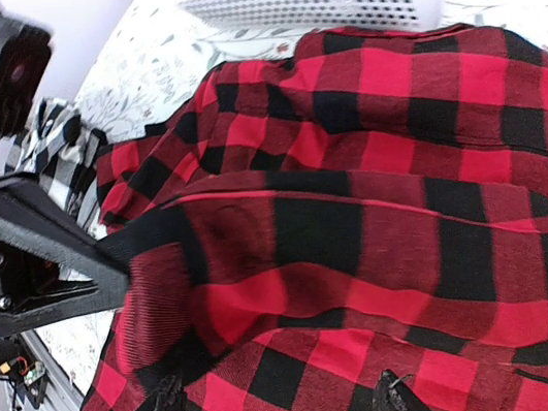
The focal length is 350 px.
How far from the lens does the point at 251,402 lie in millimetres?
247

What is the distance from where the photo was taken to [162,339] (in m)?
0.12

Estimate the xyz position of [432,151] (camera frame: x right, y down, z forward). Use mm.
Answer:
(124, -43, 254)

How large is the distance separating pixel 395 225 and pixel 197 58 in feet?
1.23

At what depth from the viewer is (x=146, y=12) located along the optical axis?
0.55m

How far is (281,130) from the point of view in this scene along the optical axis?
0.32 metres

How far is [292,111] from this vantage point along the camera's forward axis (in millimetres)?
319

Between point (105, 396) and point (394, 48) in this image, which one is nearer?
point (394, 48)

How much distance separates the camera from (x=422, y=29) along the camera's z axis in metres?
0.27

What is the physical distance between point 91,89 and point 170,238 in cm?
56.0

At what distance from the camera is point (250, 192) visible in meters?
0.14

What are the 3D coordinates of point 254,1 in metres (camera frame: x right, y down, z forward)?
(-0.019, -0.198, 0.303)

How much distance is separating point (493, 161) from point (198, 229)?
0.22 metres

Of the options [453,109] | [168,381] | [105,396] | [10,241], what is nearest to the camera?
[168,381]

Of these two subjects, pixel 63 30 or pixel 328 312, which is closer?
pixel 328 312

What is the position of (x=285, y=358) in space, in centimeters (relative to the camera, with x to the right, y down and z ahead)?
(0.9, 11.7, 25.1)

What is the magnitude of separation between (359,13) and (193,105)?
0.20 meters

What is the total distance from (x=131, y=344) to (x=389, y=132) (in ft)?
0.78

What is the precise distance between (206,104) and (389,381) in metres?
0.34

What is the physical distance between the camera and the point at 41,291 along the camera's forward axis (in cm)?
14.3

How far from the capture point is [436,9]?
9.66 inches

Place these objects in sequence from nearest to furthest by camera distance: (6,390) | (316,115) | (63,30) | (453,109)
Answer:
(453,109) < (316,115) < (6,390) < (63,30)

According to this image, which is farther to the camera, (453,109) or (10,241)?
(453,109)
